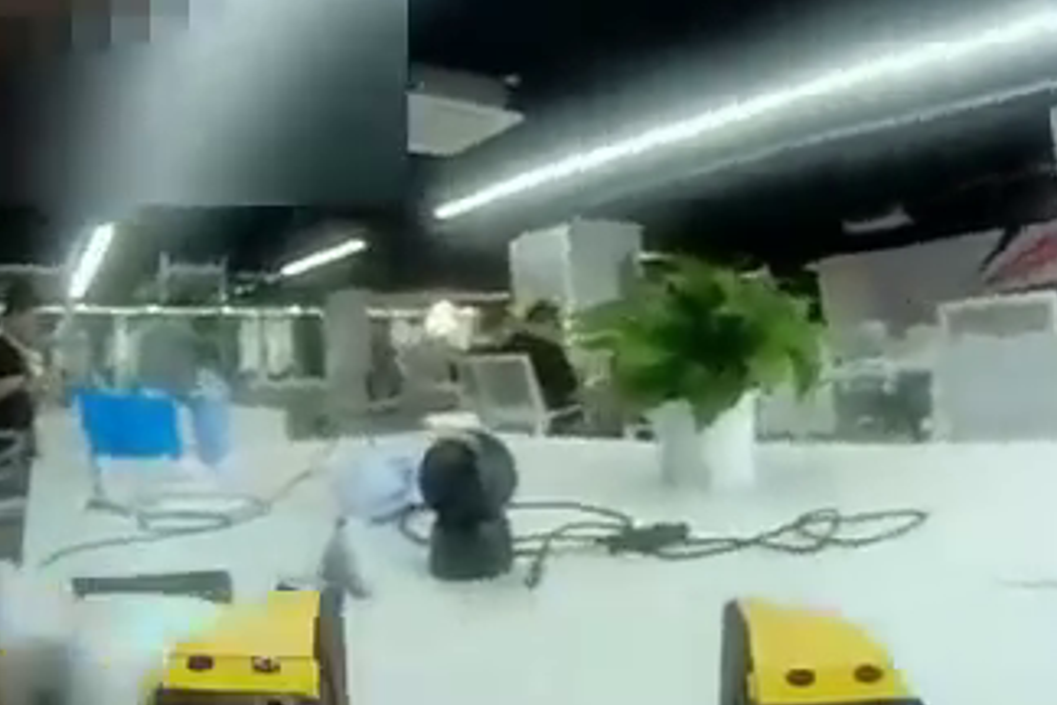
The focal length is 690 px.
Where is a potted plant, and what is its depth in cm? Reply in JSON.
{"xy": [699, 341], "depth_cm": 88.1}
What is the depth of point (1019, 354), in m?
1.175
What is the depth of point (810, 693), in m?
0.070
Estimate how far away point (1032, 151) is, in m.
4.263
